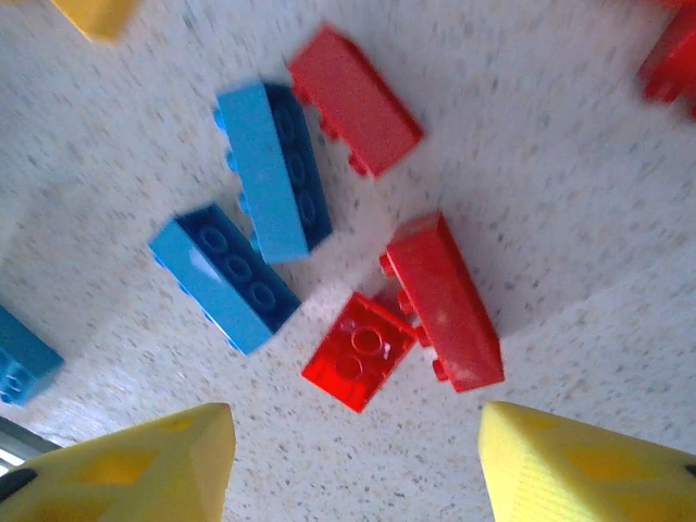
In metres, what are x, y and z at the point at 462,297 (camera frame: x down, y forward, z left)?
(0.011, 0.148, -0.039)

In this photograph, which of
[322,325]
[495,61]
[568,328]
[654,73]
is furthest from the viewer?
[322,325]

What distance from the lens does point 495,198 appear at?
0.541ft

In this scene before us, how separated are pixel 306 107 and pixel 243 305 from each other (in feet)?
0.274

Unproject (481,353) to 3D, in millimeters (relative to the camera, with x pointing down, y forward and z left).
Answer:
(32, 154, -48)

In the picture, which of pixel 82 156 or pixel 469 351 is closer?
pixel 469 351

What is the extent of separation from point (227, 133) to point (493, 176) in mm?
100

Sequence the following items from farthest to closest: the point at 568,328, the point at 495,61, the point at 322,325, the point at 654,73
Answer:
the point at 322,325 → the point at 568,328 → the point at 495,61 → the point at 654,73

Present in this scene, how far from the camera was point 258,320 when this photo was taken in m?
0.173

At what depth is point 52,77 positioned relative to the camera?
197mm

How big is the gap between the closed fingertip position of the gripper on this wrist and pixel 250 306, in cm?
9.2

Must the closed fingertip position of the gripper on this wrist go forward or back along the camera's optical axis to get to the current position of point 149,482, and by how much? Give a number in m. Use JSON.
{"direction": "back", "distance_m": 0.033}

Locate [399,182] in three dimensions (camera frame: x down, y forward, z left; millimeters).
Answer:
(-34, 172, -20)

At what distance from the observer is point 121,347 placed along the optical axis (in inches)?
9.53

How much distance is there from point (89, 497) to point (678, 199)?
0.610 feet

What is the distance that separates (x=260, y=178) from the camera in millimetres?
153

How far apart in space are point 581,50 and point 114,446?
172 mm

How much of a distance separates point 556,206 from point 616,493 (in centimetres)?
12.4

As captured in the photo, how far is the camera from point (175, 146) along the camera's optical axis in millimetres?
192

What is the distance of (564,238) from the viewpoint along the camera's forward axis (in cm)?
16.3

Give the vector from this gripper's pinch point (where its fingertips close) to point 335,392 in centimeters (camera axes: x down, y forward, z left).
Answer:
(2.1, 9.3, 0.8)

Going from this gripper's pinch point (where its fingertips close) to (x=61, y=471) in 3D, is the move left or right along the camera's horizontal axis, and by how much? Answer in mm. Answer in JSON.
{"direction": "left", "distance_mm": 45}

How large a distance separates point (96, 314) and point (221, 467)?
0.635ft

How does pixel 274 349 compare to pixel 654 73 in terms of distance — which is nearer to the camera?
pixel 654 73

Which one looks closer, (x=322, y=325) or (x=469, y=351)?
(x=469, y=351)

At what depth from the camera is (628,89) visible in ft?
0.468

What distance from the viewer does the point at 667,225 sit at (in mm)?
153
